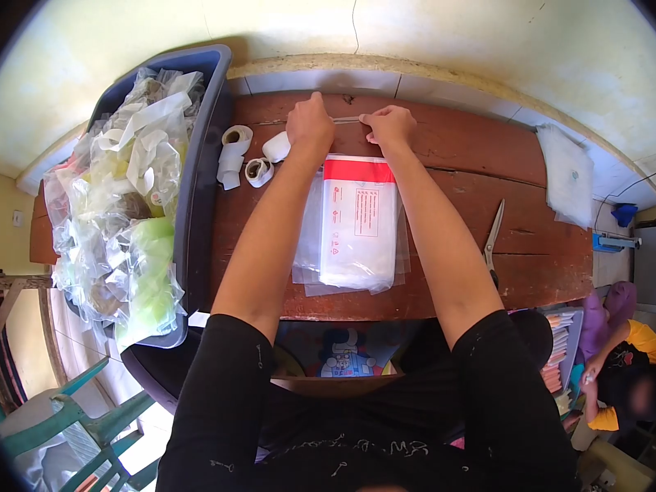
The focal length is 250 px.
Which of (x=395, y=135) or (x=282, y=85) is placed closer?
(x=395, y=135)

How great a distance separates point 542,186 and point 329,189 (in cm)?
49.0

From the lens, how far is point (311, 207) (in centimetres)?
41.6

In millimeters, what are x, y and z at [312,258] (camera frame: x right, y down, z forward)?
(-25, 20, 410)

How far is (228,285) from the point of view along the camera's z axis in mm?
247

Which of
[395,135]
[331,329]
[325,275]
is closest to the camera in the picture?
[395,135]

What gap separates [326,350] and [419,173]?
570mm

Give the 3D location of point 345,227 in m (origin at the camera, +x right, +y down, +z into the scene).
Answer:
(0.028, -0.030, 0.402)

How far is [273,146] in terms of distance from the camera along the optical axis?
0.41m

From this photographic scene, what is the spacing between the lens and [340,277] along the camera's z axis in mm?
398

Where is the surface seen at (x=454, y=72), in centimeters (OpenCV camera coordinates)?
(25.4, -36.4, 37.7)

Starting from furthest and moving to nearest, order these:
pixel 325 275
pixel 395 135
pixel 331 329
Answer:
pixel 331 329
pixel 325 275
pixel 395 135

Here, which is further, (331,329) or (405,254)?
(331,329)

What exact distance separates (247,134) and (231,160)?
0.06 metres

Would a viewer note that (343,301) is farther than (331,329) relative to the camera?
No

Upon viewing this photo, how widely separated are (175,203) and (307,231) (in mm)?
216

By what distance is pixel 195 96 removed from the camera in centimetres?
35.3

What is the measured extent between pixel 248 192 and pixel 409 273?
31.5 cm

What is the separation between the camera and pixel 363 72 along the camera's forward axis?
1.294 feet

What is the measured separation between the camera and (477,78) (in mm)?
377

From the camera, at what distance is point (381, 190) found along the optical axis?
405 millimetres

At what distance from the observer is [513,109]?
39.2 cm

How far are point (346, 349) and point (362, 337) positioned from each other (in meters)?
0.06
